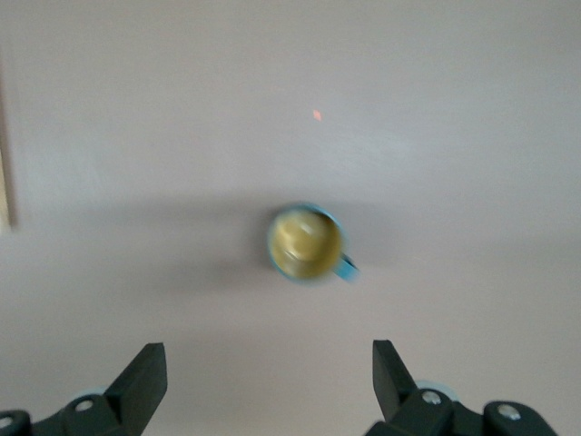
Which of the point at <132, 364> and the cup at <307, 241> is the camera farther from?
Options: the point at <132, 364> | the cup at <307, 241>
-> the cup at <307, 241>
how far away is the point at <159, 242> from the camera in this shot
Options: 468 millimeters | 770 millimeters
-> 468 millimeters
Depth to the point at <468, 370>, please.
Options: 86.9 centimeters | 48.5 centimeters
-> 48.5 centimeters
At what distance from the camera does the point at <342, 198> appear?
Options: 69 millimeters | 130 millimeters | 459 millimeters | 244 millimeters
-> 459 millimeters
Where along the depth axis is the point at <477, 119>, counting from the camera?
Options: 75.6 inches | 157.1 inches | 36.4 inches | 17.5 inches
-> 17.5 inches
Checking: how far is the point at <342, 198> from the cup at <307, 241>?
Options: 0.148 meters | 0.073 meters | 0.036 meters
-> 0.073 meters
